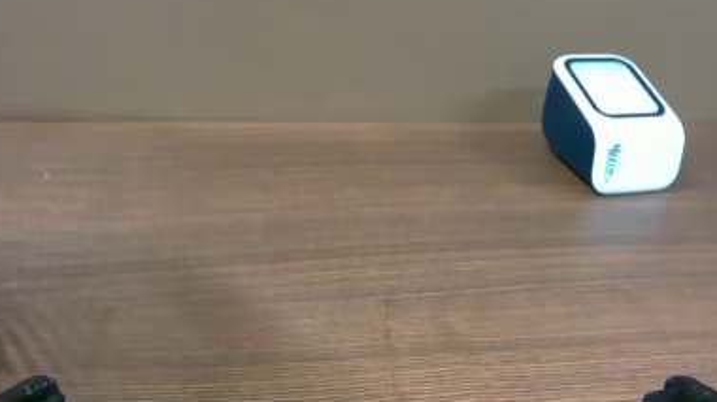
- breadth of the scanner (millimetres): 119
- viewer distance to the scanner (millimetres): 506
